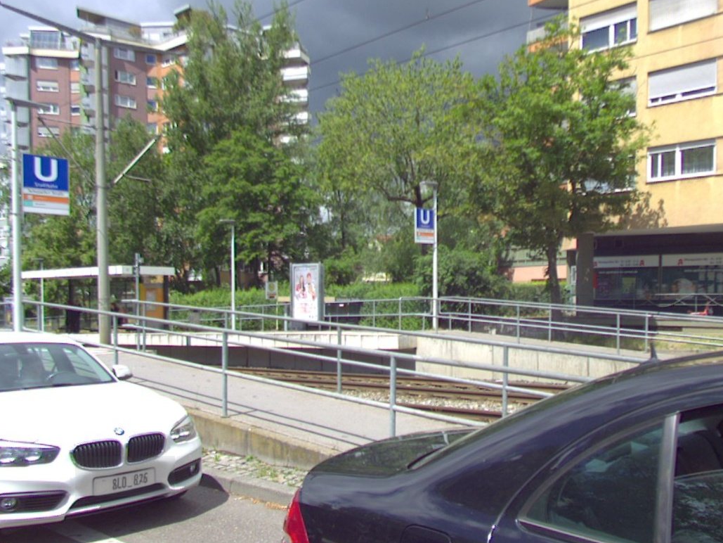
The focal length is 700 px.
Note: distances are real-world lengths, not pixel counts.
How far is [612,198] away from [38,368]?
72.1 feet

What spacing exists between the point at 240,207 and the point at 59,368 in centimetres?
4578

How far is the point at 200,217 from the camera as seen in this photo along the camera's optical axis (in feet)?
166

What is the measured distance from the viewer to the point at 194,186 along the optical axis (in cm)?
6585

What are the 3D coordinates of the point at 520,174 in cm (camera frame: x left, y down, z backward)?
(-553, -326, -2433)

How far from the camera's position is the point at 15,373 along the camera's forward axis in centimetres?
755

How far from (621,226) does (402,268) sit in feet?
98.9

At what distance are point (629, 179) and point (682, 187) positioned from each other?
3650mm

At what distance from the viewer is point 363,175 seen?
127 ft

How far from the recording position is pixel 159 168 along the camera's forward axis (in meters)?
54.2

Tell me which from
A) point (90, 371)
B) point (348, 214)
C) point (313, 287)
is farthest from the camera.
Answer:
point (348, 214)

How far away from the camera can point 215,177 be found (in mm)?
54188

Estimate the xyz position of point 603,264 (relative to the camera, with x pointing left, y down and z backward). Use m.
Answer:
(-10.82, -0.27, -31.04)

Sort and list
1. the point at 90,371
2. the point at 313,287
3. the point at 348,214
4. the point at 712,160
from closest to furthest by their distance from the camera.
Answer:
1. the point at 90,371
2. the point at 313,287
3. the point at 712,160
4. the point at 348,214

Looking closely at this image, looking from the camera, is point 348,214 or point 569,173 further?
point 348,214

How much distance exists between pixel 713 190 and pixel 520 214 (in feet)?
22.7

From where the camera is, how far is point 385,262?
2301 inches

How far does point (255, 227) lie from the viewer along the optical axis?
56.5 m

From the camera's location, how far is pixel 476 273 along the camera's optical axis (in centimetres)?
2989

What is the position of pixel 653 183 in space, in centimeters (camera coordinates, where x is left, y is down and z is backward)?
(-1102, -323, -2626)

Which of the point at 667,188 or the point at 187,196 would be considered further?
the point at 187,196

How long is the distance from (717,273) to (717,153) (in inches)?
230

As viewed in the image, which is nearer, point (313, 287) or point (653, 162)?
point (313, 287)
